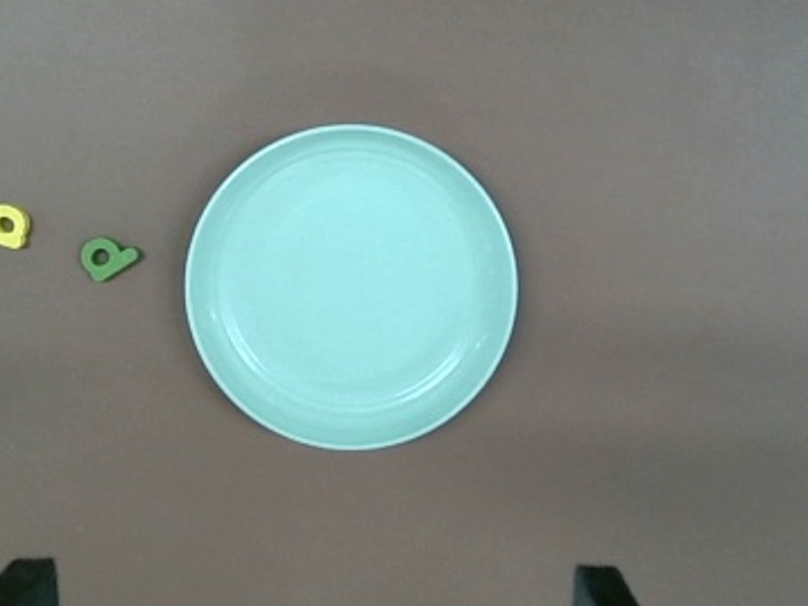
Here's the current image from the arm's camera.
> Planning a pinch grasp: is the plate at x=354, y=261 narrower than the 0.4 meters finger gap? Return JSON.
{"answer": true}
> What distance is the plate at x=354, y=261 from the camera at? (in metres) Return JSON.
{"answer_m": 0.545}
